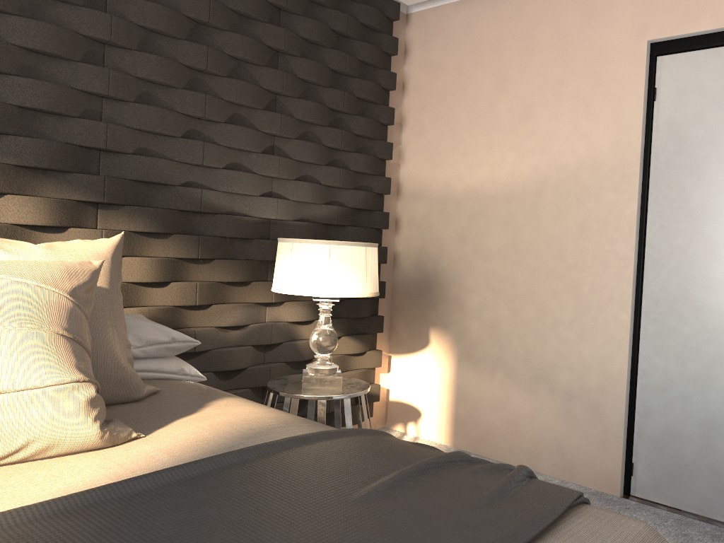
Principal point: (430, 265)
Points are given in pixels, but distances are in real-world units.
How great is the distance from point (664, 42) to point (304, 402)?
8.03 feet

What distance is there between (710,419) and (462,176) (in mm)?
1737

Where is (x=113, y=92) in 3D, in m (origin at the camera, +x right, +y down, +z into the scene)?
(-1.18, -0.65, 2.32)

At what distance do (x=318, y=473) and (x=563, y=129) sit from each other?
2.32 metres

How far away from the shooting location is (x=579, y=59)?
303 cm

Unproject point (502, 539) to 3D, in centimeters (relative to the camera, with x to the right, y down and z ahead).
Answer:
(12, 45, 102)

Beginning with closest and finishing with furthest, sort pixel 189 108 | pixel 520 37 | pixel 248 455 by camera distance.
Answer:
1. pixel 248 455
2. pixel 189 108
3. pixel 520 37

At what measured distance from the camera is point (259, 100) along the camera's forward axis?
9.34 feet

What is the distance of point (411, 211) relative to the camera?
3.69 meters

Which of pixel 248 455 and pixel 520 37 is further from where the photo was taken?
pixel 520 37

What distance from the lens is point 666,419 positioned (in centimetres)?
279

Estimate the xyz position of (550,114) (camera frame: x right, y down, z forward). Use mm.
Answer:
(604, -759, 3124)

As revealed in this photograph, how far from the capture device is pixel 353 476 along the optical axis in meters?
1.22

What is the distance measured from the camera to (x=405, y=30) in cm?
374

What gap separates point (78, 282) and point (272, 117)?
1.61 m

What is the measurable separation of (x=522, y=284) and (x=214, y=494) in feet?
7.58

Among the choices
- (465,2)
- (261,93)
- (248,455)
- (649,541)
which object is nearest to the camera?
(649,541)

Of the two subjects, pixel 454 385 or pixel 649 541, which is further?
pixel 454 385

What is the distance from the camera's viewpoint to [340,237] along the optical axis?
3.33 metres

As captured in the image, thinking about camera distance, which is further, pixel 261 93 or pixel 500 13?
pixel 500 13

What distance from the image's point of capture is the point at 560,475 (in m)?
3.06

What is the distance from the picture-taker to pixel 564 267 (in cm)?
306

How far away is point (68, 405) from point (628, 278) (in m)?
2.31
